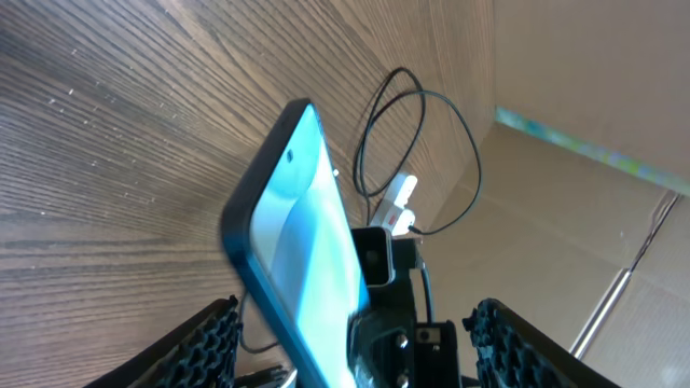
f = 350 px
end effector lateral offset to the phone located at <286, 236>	1.5 centimeters left
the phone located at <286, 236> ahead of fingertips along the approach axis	1.0 centimeters
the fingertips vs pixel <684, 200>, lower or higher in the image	lower
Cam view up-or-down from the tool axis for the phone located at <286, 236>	up
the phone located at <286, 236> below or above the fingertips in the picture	above
